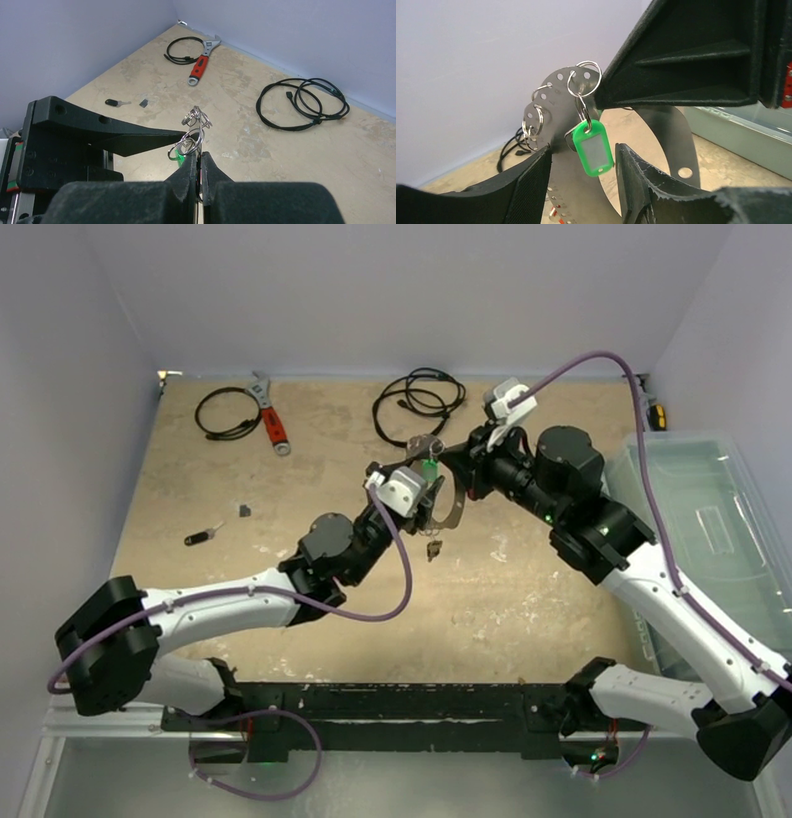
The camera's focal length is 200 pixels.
What about the green tag located at (594, 150), within 0.01 m of the jaw tips? Reply YES or NO.
=> NO.
